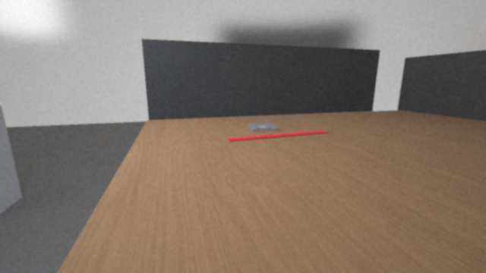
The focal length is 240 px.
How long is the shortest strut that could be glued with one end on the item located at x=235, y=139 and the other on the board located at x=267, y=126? 1.6 inches
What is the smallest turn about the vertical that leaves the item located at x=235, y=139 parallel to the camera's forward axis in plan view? 70 degrees
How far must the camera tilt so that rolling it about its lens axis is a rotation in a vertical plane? 13 degrees
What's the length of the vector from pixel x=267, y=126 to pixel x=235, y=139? 5.6 inches
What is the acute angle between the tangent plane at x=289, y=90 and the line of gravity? 0 degrees
